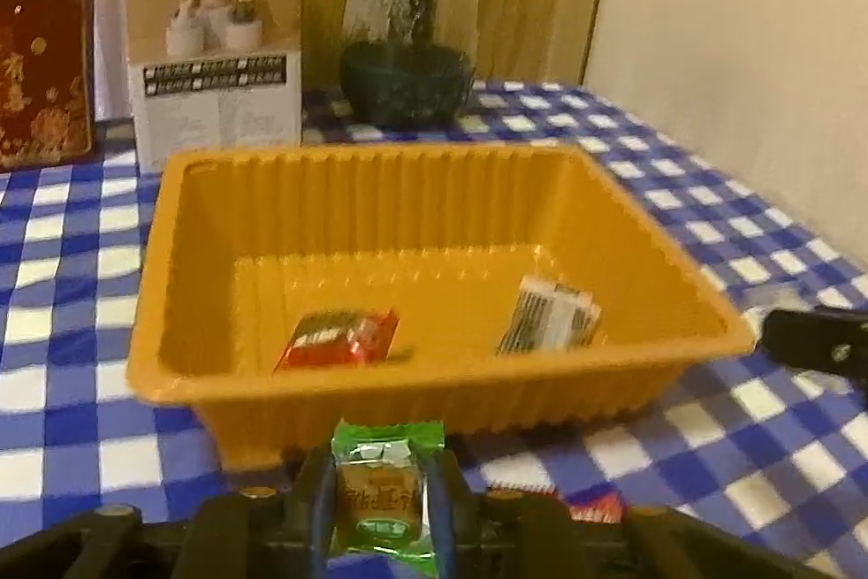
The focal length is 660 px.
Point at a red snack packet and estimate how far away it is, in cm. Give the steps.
Pixel: (338, 339)
Endpoints: (288, 341), (394, 334)
Apparent span = √((394 - 288)² + (341 - 334)²) = 106 px
Physical span ≈ 5.0 cm
Depth = focal length · physical span / apparent span = 660 · 5.0 / 106 = 31.1 cm
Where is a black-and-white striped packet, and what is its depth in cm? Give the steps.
Pixel: (549, 316)
Endpoints: (513, 312), (589, 339)
Apparent span = √((589 - 513)² + (339 - 312)²) = 81 px
Physical span ≈ 4.4 cm
Depth = focal length · physical span / apparent span = 660 · 4.4 / 81 = 35.9 cm
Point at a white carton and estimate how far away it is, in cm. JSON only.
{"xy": [217, 50], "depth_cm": 45.4}
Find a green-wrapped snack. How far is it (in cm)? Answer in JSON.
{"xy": [385, 497], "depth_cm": 14.1}
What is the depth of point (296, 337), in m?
0.31
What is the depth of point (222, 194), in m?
0.39
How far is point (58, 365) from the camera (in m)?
0.31
